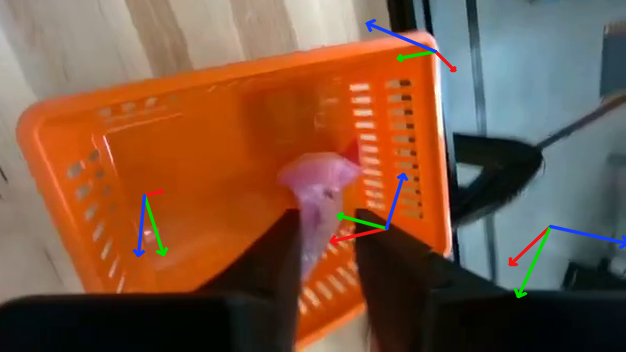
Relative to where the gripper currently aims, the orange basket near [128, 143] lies 3.4 in to the left and 0.5 in up.
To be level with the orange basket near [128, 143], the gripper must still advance 1.7 in.
